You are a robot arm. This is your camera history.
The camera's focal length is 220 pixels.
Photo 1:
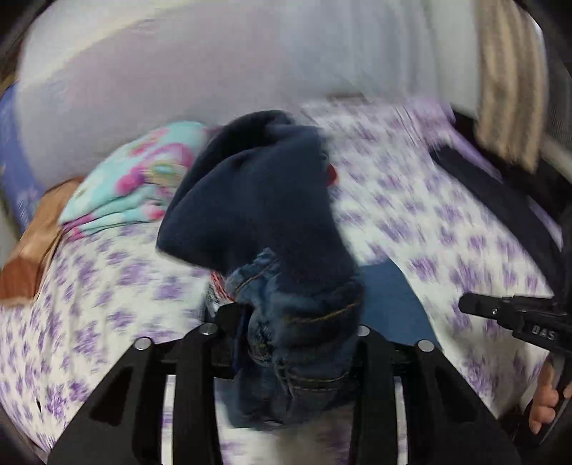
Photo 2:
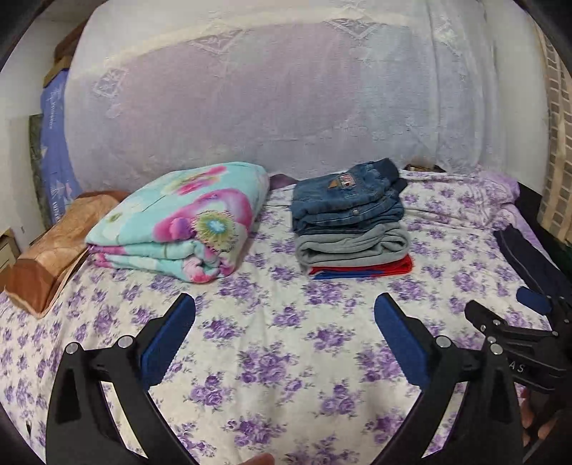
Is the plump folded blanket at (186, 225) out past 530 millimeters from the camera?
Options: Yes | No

No

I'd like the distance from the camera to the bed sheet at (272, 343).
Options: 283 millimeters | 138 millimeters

283 millimeters

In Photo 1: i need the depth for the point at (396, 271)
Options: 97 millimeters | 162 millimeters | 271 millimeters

271 millimeters

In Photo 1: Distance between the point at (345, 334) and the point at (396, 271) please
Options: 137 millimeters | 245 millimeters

245 millimeters

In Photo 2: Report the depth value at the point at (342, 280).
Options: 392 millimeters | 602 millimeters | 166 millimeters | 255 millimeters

392 millimeters

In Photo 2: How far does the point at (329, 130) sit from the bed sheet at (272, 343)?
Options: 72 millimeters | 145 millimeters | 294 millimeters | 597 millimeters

597 millimeters

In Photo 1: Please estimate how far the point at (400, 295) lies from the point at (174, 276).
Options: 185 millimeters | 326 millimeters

326 millimeters

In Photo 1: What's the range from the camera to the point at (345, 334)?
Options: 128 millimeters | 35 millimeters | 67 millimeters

67 millimeters

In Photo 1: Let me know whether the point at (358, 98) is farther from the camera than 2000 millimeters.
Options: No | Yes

No

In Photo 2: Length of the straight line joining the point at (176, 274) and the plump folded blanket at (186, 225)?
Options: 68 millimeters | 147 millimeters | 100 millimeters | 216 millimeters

100 millimeters

